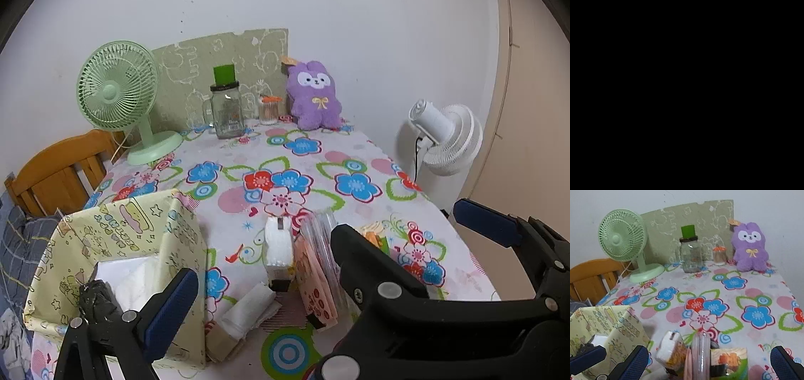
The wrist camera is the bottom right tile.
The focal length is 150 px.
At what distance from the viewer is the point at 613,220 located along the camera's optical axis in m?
0.466

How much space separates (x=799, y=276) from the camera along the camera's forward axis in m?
0.605

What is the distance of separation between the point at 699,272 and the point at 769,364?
0.439 meters

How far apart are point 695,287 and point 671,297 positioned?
0.084m

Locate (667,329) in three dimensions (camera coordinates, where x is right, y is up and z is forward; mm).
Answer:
(-47, -102, 329)

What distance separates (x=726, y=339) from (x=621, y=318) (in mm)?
202

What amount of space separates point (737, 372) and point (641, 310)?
1.093 ft

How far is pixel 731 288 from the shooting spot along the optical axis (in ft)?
1.430

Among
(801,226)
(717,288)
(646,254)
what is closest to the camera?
(717,288)

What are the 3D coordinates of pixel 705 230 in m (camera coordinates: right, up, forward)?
(0.075, 0.251, 0.639)

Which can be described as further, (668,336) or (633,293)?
(633,293)

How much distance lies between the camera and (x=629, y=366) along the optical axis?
79mm

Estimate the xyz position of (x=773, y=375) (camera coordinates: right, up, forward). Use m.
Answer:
(0.136, -0.144, 0.175)

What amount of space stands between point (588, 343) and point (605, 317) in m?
0.118

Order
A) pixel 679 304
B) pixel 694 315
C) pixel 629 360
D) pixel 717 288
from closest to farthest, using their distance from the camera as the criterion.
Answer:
pixel 629 360 < pixel 694 315 < pixel 679 304 < pixel 717 288

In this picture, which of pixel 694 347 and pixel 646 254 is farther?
pixel 646 254

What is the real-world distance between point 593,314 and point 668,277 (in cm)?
34.8

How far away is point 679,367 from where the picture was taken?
0.645ft

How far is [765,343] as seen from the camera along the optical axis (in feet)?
0.778

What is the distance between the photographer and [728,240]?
2.079 feet

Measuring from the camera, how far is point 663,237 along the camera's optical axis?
2.288 ft

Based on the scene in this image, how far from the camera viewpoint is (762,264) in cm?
49.6

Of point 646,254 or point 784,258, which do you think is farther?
point 646,254
